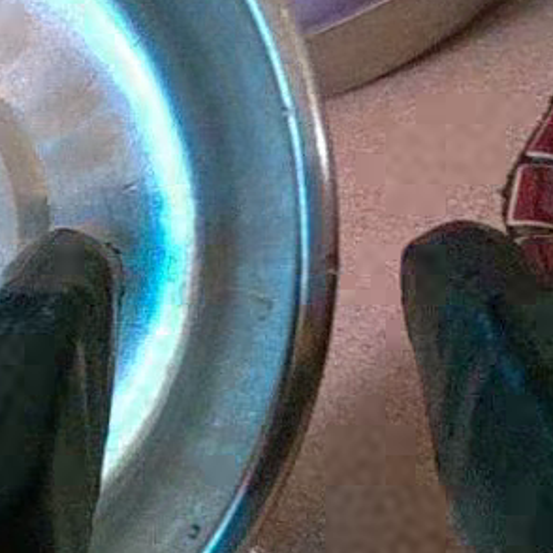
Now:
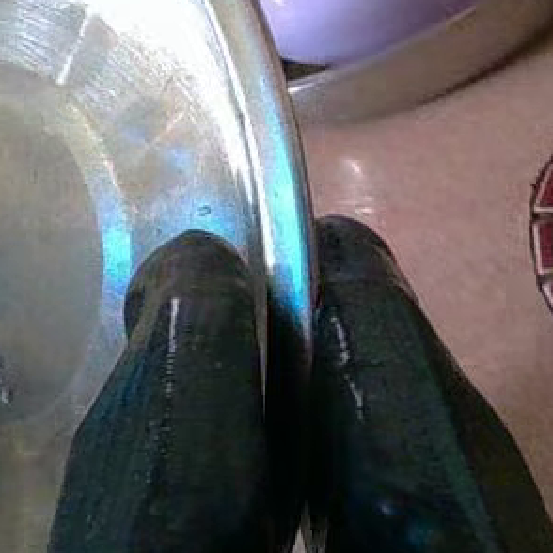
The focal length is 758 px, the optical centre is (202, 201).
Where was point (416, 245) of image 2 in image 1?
[364, 261]
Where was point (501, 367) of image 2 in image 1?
hidden
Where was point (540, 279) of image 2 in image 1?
hidden
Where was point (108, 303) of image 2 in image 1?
out of view
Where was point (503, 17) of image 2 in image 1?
out of view
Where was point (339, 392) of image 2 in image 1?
on the gripper
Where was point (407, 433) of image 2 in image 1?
on the gripper
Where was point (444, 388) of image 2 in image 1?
on the gripper
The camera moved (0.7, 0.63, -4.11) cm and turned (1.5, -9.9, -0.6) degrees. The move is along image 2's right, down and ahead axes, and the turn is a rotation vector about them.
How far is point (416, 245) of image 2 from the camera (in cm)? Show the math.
Match in image 1: (364, 261)
Lens distortion: small
Without the rotation = (364, 261) rotated by (-1.5, 9.9, 0.6) degrees = (508, 287)
Parallax in x = 508 - 416 = 92 px
Pixels from centre = 508 - 202 = 306 px
Depth = (focal length * move right - pixels from centre * move ahead) / parallax = (758 * 0.7 - 306 * (-4.11)) / 92 = (530.6 - (-1257.66)) / 92 = 1788.26 / 92 = 19.4 cm
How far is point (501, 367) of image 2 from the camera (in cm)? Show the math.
Match in image 1: hidden, so can't triangulate
Estimated depth ≈ 15.0 cm
